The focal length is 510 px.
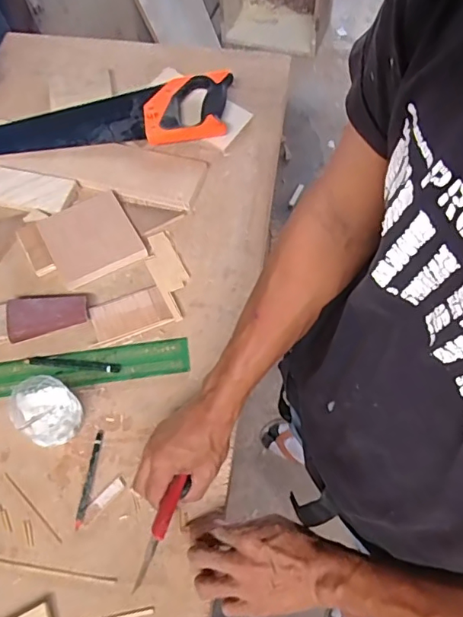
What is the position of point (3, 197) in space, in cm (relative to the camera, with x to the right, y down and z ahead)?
(-33.2, -16.2, 75.3)

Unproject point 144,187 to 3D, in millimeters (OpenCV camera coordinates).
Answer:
(-127, -178, 751)

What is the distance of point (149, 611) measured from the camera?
0.518 metres

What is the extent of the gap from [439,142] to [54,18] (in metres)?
1.379

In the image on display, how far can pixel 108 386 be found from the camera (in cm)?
62.9

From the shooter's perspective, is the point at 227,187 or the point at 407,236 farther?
the point at 227,187

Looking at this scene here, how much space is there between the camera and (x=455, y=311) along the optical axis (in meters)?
0.265

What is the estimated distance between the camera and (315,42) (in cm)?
202.5

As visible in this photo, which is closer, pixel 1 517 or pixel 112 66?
pixel 1 517

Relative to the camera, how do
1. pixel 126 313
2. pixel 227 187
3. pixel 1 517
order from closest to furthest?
pixel 1 517 → pixel 126 313 → pixel 227 187

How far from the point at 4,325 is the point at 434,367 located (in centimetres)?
54.2

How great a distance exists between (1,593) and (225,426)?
28.9 cm

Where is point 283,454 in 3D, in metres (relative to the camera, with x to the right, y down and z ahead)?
(0.139, 0.387, 1.337)

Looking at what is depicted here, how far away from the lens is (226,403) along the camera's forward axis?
0.514m

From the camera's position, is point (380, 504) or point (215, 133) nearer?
point (380, 504)

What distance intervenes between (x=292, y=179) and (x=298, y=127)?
23.9cm

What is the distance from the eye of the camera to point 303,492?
4.255 ft

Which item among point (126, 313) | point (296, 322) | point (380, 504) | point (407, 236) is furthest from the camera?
point (126, 313)

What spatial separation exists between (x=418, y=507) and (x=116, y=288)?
485mm

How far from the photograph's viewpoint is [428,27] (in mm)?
248

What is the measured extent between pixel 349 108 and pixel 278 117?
506mm

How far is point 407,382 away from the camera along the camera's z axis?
0.321 metres

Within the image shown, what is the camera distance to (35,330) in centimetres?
65.1
